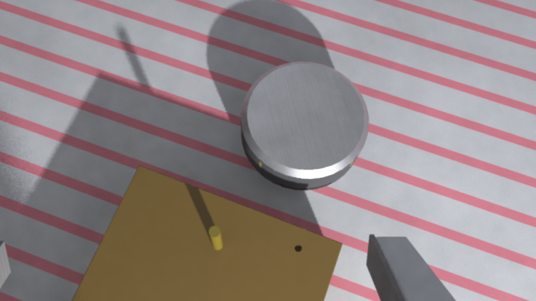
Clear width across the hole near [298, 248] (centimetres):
0.4 cm
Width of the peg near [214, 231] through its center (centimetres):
0.6 cm
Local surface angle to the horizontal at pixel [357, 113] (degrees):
0°
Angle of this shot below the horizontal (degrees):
69°
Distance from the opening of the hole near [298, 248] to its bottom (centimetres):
0.4 cm
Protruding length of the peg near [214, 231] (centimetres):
3.7 cm
